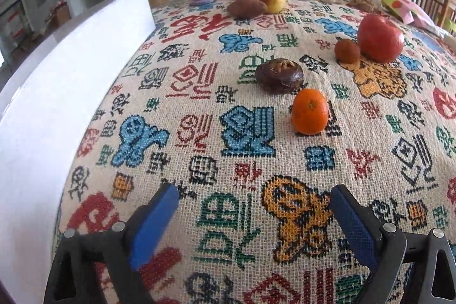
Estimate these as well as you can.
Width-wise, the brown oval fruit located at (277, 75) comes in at 0.04 m.
